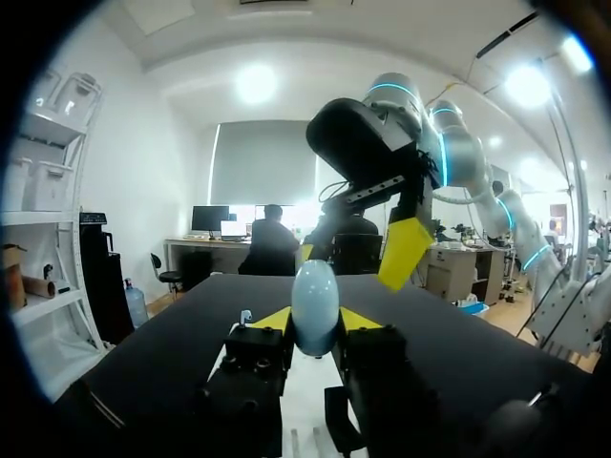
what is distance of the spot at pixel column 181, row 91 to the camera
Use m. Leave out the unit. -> 1.507
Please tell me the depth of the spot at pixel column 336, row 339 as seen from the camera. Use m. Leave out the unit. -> 0.107
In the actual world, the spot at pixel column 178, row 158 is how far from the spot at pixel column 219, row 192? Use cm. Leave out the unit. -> 80.1
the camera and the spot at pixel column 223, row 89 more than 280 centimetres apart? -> Nope.
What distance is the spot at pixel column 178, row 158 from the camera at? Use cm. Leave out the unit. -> 205.7
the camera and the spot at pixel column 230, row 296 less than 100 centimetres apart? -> Yep.
